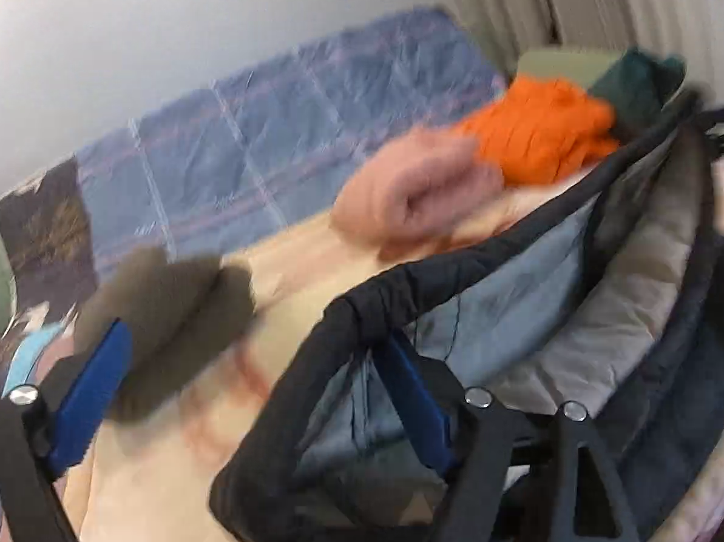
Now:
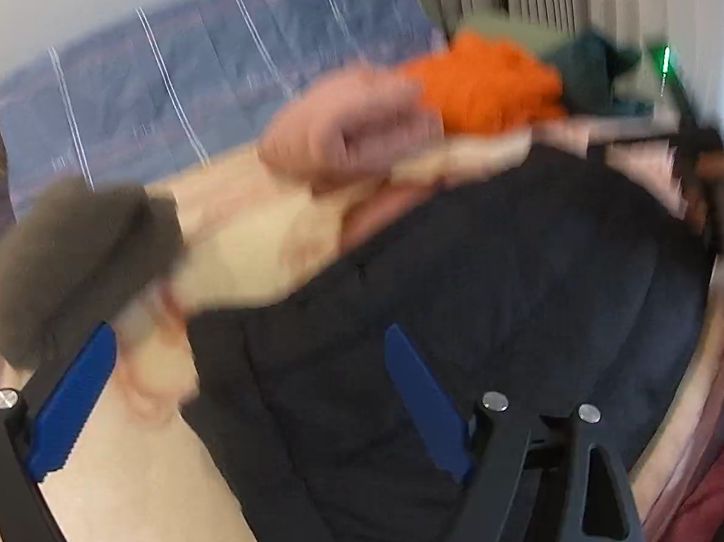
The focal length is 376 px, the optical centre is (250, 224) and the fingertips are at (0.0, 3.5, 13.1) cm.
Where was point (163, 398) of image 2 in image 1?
[227, 448]
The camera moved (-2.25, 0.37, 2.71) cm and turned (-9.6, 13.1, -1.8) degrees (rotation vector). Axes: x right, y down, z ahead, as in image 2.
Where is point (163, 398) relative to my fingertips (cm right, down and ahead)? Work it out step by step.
Match in image 1: (227, 448)
Lens distortion: too large to triangulate
Estimated depth ≈ 30.1 cm
Right of the camera ≈ -7.7 cm
Down from the camera ≈ 15.4 cm
From the fingertips = (right, down, depth) - fingertips = (-7.7, 15.4, 30.1) - (0.0, 3.5, 13.1) = (-7.7, 11.9, 17.0) cm
Would the fingertips close on that exact spot? no
